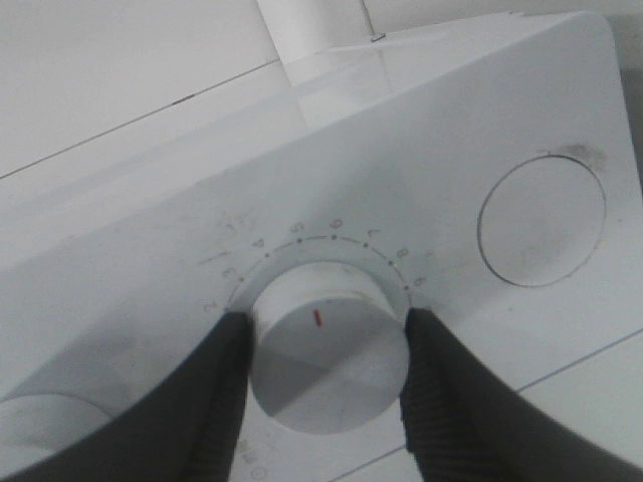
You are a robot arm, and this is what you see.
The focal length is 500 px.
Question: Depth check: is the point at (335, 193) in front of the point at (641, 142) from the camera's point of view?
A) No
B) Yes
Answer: B)

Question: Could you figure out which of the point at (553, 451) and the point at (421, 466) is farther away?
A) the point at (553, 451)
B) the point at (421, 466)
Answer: B)

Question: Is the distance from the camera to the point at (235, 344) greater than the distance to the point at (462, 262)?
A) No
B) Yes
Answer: A)

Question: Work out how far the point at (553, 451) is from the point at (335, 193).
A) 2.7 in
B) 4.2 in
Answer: A)

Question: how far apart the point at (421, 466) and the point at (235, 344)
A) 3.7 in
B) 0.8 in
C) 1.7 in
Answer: C)

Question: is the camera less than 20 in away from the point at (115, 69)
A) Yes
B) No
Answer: B)

